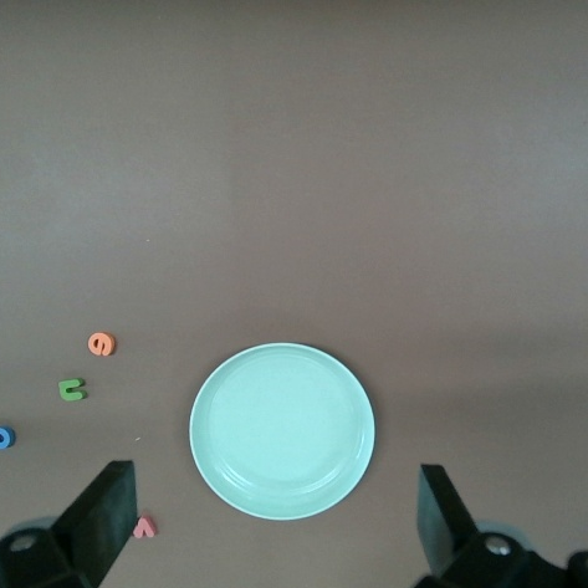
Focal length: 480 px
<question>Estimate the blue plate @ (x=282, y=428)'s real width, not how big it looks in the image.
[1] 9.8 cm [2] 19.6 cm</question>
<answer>2</answer>
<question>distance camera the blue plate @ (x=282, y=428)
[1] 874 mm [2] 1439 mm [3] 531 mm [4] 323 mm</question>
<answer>3</answer>
